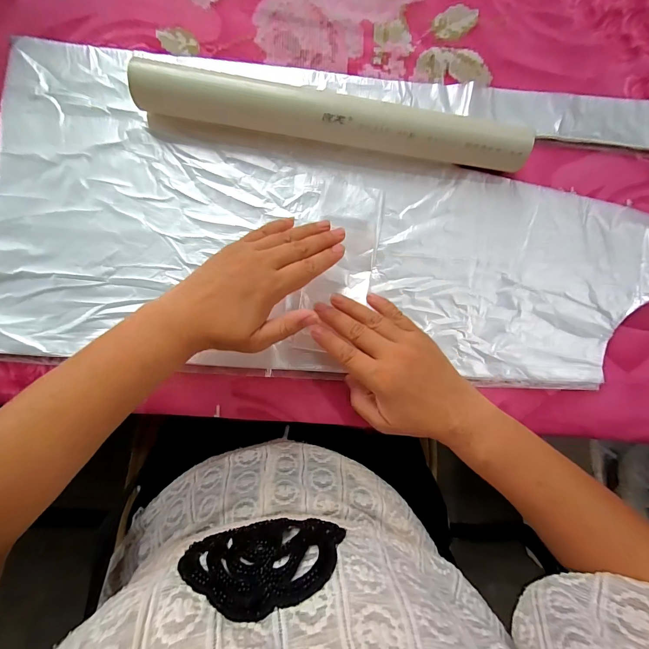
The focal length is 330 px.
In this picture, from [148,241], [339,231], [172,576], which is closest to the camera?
[172,576]

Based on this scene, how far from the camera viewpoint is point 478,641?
0.18 meters

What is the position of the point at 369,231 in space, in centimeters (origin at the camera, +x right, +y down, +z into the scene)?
(4.3, -8.8, 31.1)

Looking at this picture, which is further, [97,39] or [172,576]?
[97,39]

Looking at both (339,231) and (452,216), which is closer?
(339,231)

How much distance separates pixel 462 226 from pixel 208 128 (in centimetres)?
26.4

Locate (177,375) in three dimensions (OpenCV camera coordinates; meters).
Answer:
(-0.134, 0.047, 0.298)

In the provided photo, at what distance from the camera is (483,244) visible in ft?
1.07

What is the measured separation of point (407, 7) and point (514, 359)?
14.71 inches

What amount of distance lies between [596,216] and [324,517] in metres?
0.39

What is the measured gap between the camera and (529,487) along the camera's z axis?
244mm

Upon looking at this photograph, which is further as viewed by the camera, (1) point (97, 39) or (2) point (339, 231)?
(1) point (97, 39)

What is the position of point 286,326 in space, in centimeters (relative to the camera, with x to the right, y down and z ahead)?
(-2.8, 0.1, 24.4)

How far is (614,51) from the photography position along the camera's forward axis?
34.5 centimetres

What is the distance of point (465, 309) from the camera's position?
0.32 metres

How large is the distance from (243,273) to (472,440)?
213mm

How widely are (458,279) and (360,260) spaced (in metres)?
0.10

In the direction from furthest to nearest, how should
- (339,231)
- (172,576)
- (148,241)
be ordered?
(148,241), (339,231), (172,576)

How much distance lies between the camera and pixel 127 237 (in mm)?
304

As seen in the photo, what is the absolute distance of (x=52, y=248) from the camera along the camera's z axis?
299mm

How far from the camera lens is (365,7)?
33.5 centimetres

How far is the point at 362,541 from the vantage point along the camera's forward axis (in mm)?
232

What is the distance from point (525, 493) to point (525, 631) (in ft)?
0.27
